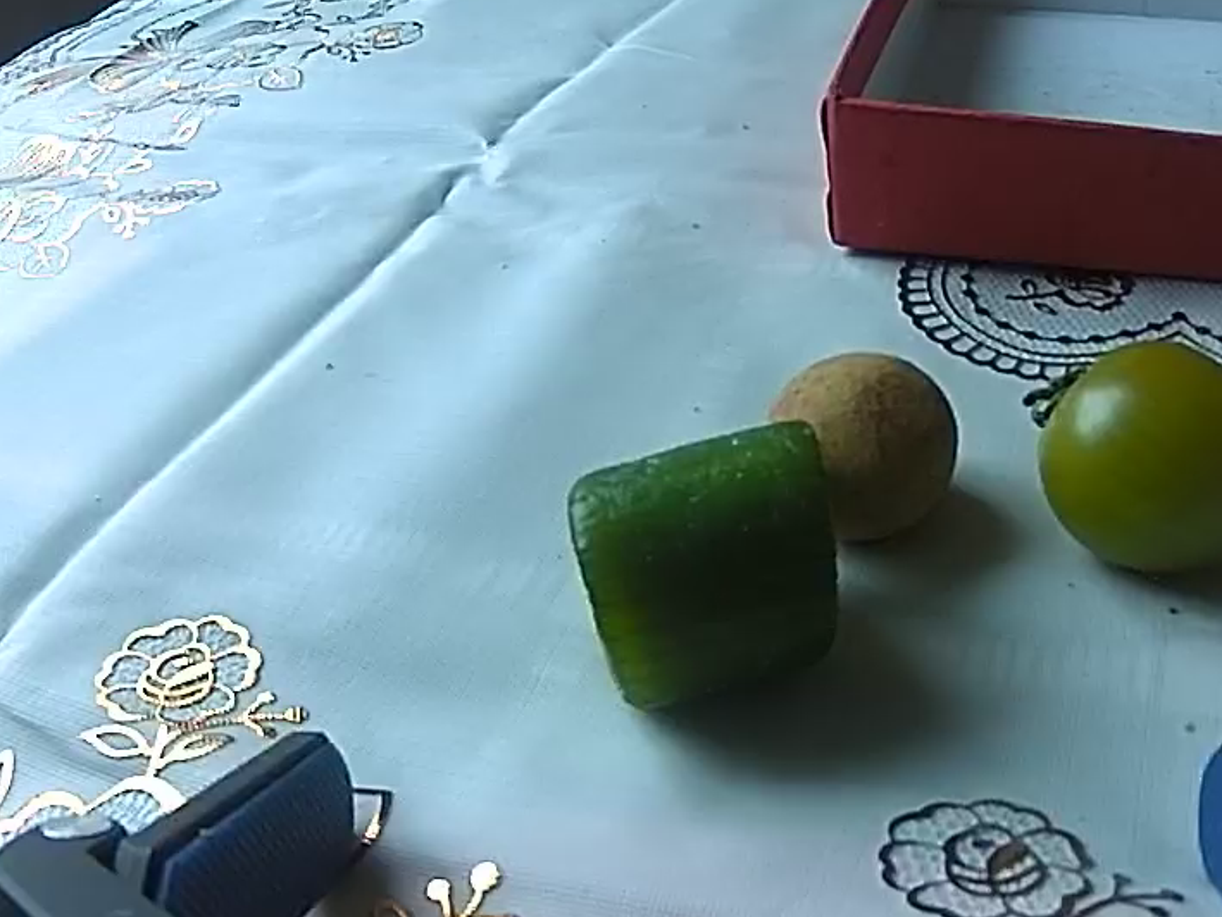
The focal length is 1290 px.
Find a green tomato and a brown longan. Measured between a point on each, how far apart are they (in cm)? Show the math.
Green tomato: at (1155, 455), depth ≈ 17.6 cm
Brown longan: at (867, 447), depth ≈ 18.8 cm
Difference in the image plane ≈ 4.0 cm
Depth difference = 18.8 - 17.6 = 1.2 cm
Straight-line distance = √(difference in the image plane² + depth difference²) = √(4.0² + 1.2²) = 4.2 cm
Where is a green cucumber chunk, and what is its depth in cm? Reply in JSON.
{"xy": [707, 559], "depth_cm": 16.0}
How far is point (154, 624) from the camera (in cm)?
18.6
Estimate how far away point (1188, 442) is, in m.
0.176
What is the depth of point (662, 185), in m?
0.303
